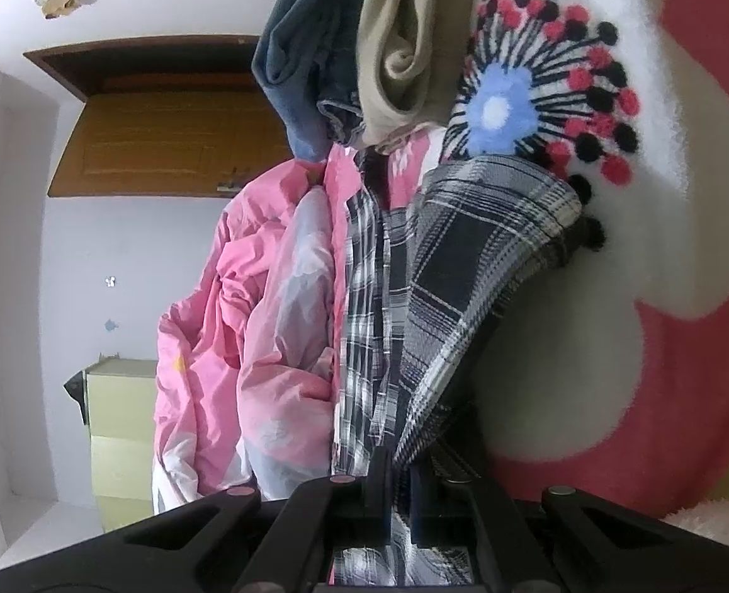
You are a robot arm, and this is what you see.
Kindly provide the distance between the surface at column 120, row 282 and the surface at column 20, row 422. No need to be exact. 122 cm
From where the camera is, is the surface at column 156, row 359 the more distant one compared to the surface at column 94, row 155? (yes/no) yes
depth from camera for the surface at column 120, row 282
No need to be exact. 257 cm
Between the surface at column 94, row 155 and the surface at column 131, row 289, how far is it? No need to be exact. 83 cm
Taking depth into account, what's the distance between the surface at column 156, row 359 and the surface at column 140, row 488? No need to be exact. 78 cm
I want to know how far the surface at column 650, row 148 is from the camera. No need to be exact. 12 cm
